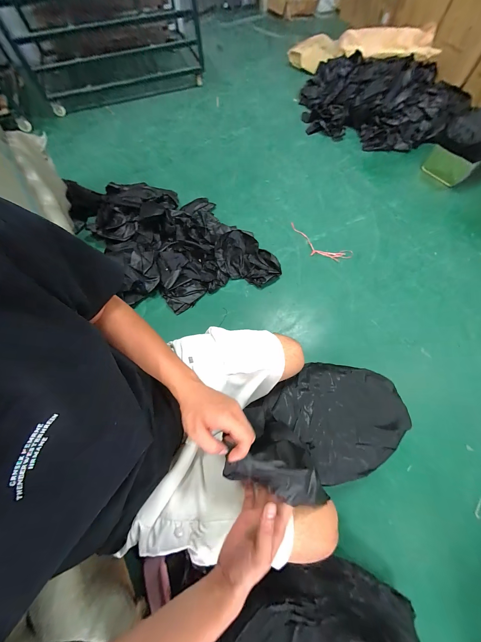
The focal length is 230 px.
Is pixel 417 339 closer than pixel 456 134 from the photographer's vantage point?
Yes

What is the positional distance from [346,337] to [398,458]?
18.98 inches

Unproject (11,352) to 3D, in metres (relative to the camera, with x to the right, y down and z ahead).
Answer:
(-0.196, 0.027, 0.205)

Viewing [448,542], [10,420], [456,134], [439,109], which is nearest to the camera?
[10,420]

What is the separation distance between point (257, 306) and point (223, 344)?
1.707 feet

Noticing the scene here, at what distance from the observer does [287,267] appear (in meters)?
1.18

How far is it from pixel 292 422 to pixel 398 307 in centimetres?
79.5

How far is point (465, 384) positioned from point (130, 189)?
1.79 m

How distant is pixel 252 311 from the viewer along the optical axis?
1087 millimetres

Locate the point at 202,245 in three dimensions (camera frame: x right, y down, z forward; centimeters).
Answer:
(-18.5, -37.4, 115.0)

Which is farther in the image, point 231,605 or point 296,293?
point 296,293

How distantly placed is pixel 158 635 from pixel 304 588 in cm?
47.7

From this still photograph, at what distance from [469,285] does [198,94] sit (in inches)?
87.73

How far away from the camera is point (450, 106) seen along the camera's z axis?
1.34 m

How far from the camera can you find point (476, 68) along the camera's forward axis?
1.55 meters

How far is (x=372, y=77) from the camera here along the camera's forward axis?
143.4 cm

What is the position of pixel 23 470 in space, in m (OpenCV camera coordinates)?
(-0.199, 0.138, 0.222)

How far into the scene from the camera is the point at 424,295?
42.98 inches

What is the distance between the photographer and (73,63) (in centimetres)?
178.6

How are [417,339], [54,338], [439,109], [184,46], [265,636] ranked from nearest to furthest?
[54,338], [265,636], [417,339], [439,109], [184,46]

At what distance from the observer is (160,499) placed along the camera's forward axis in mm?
417

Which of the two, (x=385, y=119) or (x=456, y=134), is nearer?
(x=456, y=134)

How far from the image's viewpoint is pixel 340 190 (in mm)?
1364
